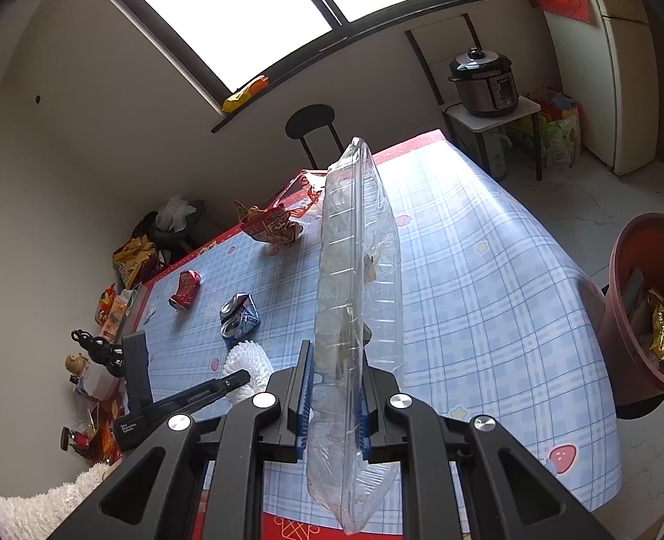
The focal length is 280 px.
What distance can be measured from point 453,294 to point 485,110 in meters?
1.020

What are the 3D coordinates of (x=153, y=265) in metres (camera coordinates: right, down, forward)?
(-0.839, -0.027, 1.123)

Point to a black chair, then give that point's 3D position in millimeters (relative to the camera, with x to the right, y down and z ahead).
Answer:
(311,125), at (-84, -612, 1067)

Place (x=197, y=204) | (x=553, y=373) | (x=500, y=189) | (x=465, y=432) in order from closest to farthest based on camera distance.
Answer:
(x=465, y=432), (x=553, y=373), (x=500, y=189), (x=197, y=204)

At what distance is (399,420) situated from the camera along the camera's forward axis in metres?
0.070

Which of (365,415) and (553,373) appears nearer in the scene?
(365,415)

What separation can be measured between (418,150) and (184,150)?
49.51 inches

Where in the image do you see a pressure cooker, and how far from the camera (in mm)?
(484, 82), 765 mm

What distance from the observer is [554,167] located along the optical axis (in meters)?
1.054

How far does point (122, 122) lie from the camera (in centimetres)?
102.0

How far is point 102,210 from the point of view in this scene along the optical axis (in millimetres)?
1194

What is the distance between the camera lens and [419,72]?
1.053 meters

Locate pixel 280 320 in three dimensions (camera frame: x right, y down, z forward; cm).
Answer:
(-8.1, 7.9, 43.0)

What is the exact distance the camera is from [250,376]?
1.041 ft

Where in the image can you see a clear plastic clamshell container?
(358,264)

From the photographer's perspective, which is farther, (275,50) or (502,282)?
(275,50)

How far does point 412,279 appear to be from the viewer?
1.125ft

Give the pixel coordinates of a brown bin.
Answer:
(650, 305)

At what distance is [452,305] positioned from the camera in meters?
0.291

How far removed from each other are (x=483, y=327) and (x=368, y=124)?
1.274 m

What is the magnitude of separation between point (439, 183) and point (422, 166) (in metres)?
0.068

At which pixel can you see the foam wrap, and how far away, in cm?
[246,361], 33.3 cm
